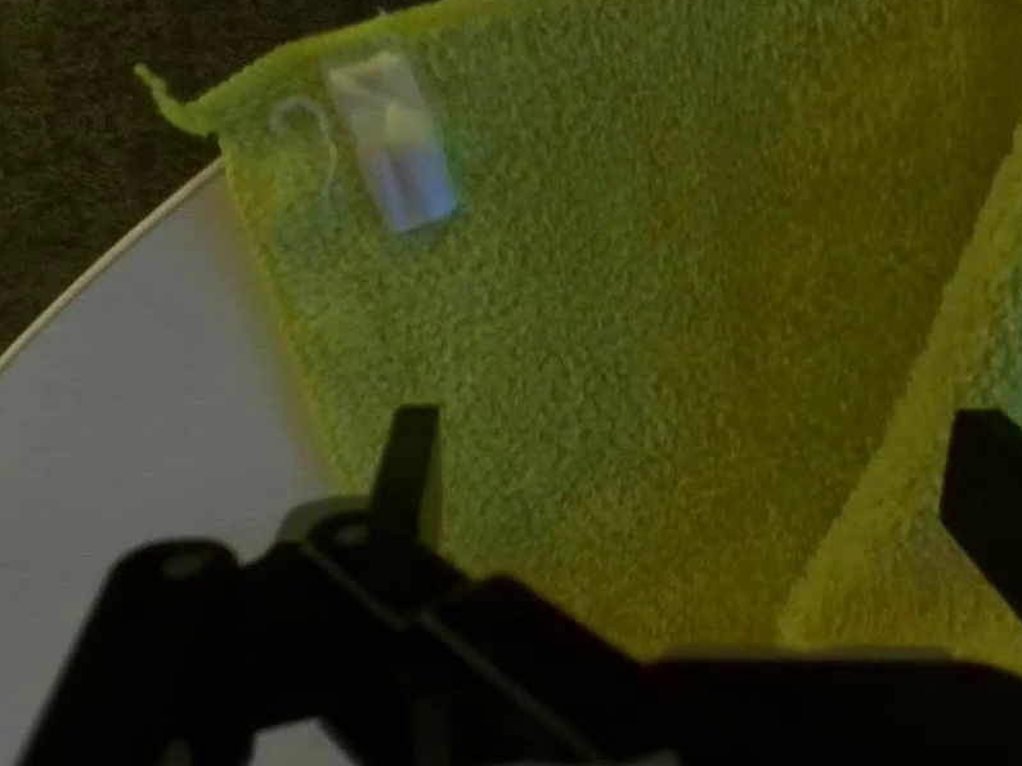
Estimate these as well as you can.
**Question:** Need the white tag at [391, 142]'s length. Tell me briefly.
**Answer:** Best guess, 3.8 cm.

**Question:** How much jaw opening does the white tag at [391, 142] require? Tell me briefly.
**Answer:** The white tag at [391, 142]: about 1.9 cm.

